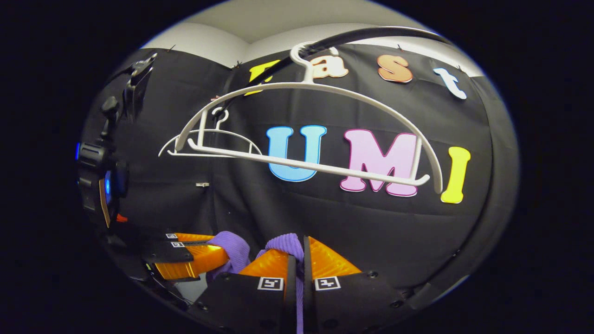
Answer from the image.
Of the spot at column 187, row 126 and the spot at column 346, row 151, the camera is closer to the spot at column 187, row 126.
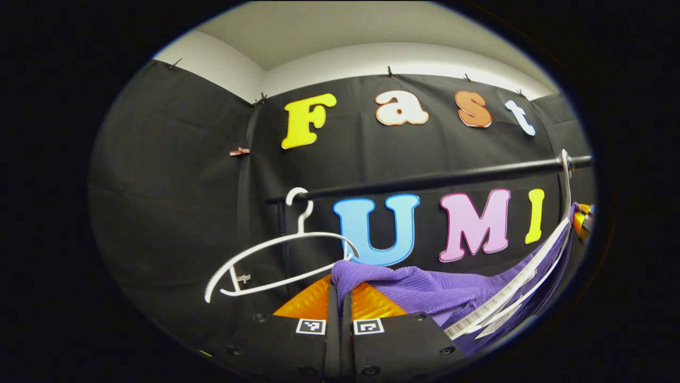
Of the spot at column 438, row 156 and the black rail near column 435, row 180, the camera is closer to the black rail near column 435, row 180.
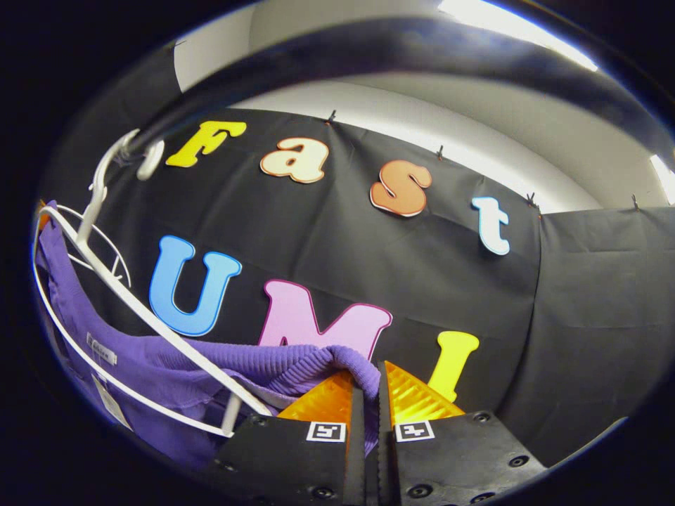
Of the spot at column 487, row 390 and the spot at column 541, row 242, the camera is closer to the spot at column 487, row 390.
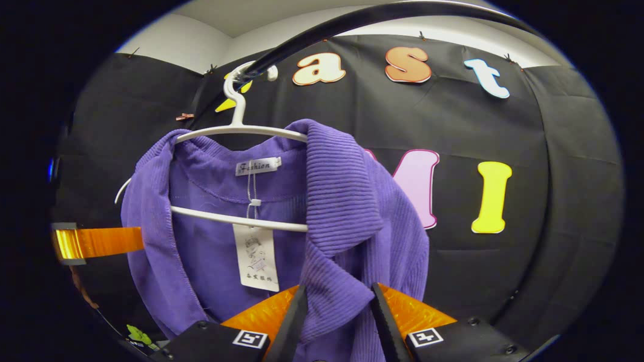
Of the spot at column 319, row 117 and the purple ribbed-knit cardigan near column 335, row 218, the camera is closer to the purple ribbed-knit cardigan near column 335, row 218.
